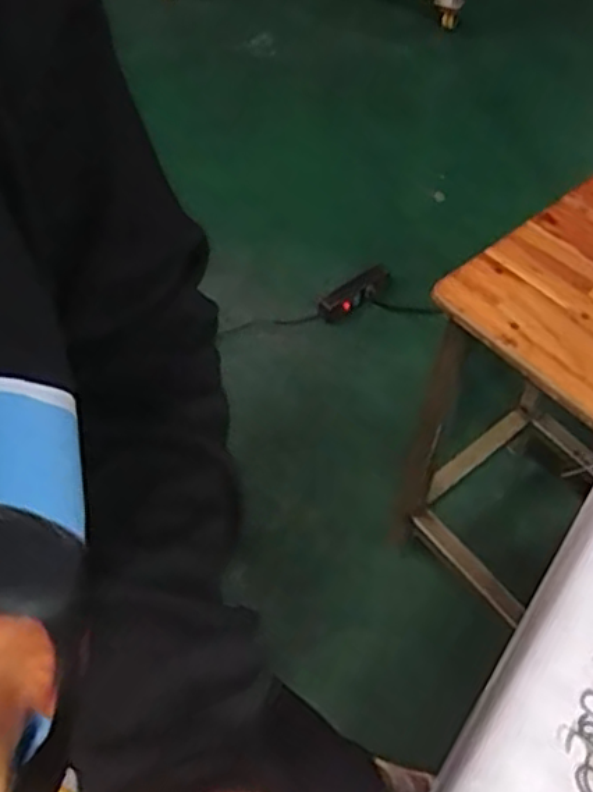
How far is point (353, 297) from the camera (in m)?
1.562
